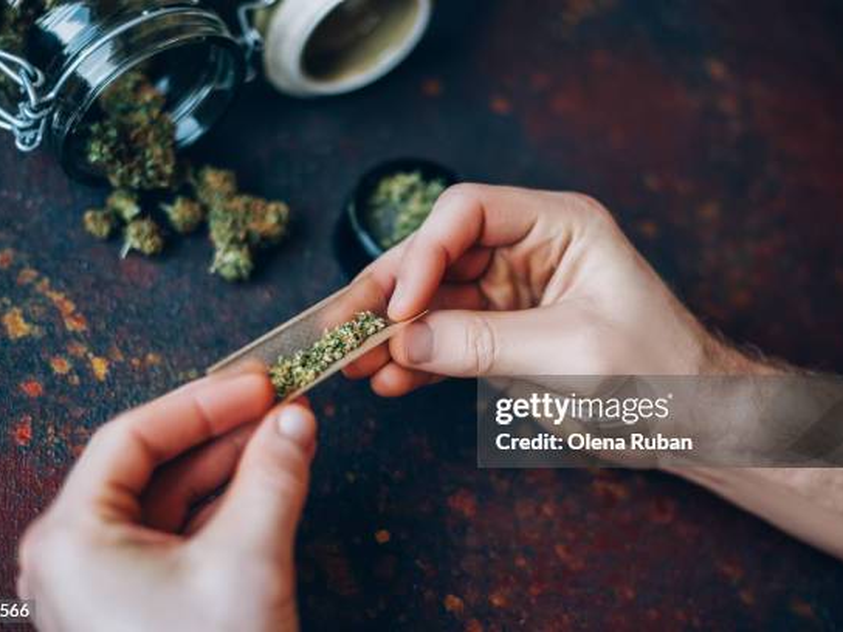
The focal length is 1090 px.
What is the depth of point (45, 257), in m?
0.43
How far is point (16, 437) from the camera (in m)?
0.40
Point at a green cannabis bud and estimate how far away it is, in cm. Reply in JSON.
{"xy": [134, 137], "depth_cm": 41.7}
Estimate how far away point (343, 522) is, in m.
0.41
